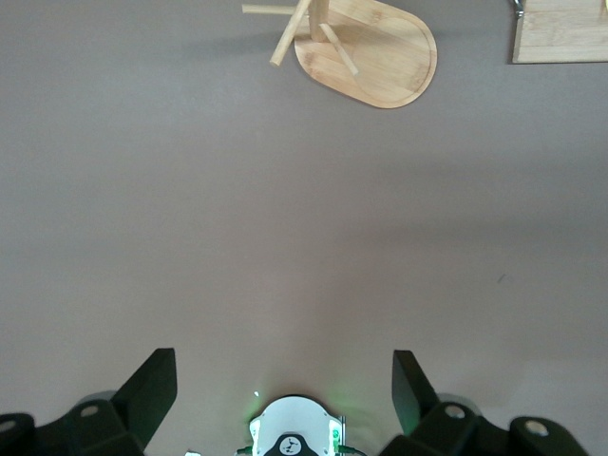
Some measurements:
depth to the spot at x=312, y=278 - 67.3 cm
the spot at x=193, y=149 minus the spot at x=502, y=436 depth - 50.9 cm
the spot at x=411, y=415 distance from lens - 12.3 cm
the spot at x=512, y=157 depth from viewpoint - 60.1 cm
line length the spot at x=411, y=415 to the spot at x=502, y=436 - 2.9 cm
d(the spot at x=312, y=278, the spot at x=512, y=157) - 39.6 cm
